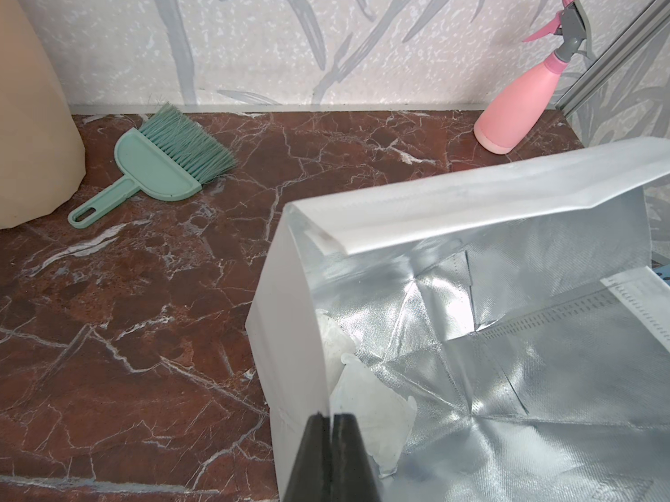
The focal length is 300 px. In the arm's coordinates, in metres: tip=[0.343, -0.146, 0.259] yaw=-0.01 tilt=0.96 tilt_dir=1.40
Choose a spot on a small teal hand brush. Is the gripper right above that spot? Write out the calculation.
Small teal hand brush: pixel (171, 157)
Spot straight below the gripper: (276, 425)
Error right in the picture ≈ -0.163 m
Error up in the picture ≈ 0.294 m
Picture right, in the arm's axes = (cos(yaw), sin(yaw)) = (cos(-0.01), sin(-0.01)) = (1.000, -0.010)
Picture up, in the arm's axes = (-sin(yaw), cos(yaw)) = (0.010, 1.000)
Move = error right × picture right + error up × picture up = -0.163 × (1.000, -0.010) + 0.294 × (0.010, 1.000) = (-0.160, 0.296) m
Goal = tip + move = (0.343, -0.146) + (-0.160, 0.296) = (0.183, 0.150) m
Length of the move = √((-0.160)² + 0.296²) = 0.336 m
Lined up (within 0.02 m)? 0.336 ≥ 0.02, so no
